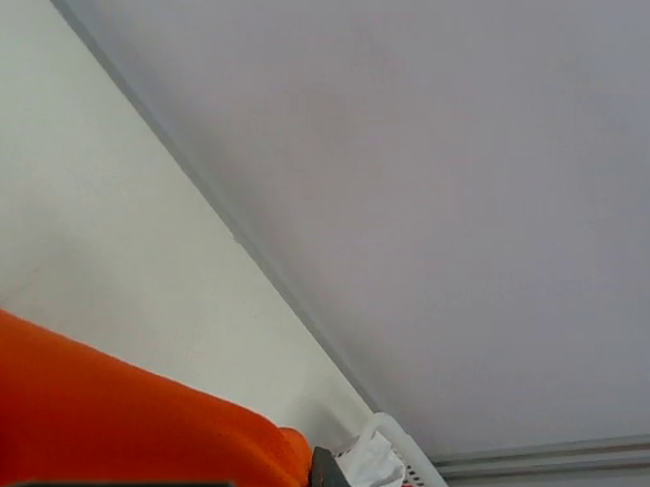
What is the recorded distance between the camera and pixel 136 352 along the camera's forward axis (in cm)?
41.6

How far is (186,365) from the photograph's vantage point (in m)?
0.447

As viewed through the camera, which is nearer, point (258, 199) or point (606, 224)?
point (606, 224)

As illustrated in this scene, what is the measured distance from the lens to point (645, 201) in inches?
16.47

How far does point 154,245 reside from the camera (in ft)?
1.500

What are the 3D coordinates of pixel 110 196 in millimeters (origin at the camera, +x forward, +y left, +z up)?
(439, 189, 41)

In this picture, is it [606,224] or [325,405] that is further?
[325,405]

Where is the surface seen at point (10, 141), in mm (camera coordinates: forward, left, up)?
(389, 247, 80)

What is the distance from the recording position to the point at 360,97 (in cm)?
46.2

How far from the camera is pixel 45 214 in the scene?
39.4 cm

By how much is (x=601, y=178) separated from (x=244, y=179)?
1.123ft

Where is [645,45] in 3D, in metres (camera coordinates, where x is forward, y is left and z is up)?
(0.369, -0.228, 0.140)

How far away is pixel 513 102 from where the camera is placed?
418 mm

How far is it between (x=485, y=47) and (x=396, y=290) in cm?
26.9

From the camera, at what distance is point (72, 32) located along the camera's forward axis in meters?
0.449

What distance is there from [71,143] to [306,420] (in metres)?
0.358

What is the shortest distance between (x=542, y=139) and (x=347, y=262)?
24.1cm

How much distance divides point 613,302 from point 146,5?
526 millimetres

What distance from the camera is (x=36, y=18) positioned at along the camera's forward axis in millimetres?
427

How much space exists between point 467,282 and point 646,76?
0.239 meters
